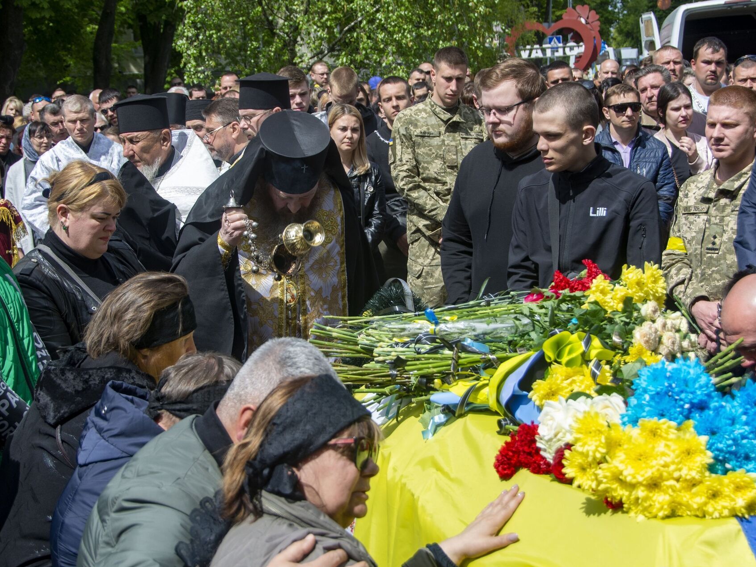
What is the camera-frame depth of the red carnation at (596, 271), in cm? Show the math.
Edge pixels: (587, 259), (609, 280)
Actual size parallel to the image plane ~ 11.5 cm
Size in pixels = sqrt((609 - 587)**2 + (280 - 259)**2) = 30 px
Focal length ~ 850 px
Depth = focal length * actual size / size in pixels = 850 * 11.5 / 30 = 325.8 cm
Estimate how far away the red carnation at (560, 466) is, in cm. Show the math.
Edge pixels: (566, 443), (567, 483)
Actual size parallel to the image plane ~ 11.3 cm
Size in pixels = sqrt((567 - 566)**2 + (483 - 443)**2) = 40 px
Depth = focal length * actual size / size in pixels = 850 * 11.3 / 40 = 240.1 cm
